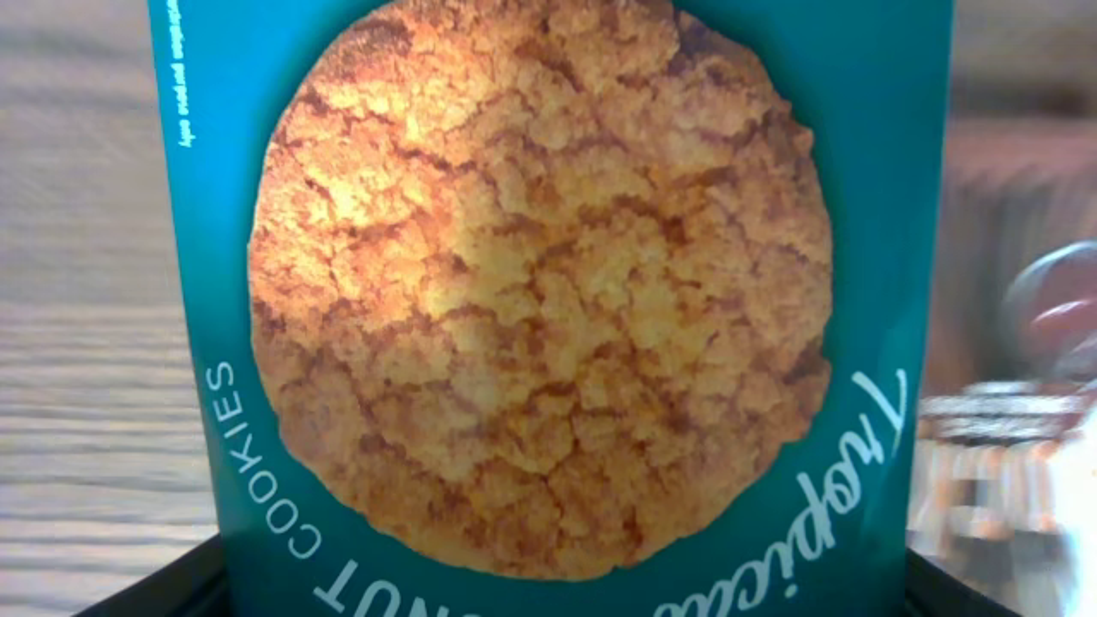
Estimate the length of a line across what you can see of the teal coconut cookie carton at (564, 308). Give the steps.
Physical size ≈ 7.6 cm
Endpoints: (187, 308), (924, 308)
Size in the image = 924 − 187 = 737 px
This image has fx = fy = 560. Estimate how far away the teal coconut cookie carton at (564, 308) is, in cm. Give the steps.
Distance = focal length × physical size / size in the image = 560 × 7.6 / 737 = 5.8 cm
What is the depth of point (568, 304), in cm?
5.5
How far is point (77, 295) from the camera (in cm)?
15.5
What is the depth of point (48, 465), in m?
0.158
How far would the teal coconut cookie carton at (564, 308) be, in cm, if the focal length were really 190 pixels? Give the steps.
Distance = focal length × physical size / size in the image = 190 × 7.6 / 737 = 2.0 cm
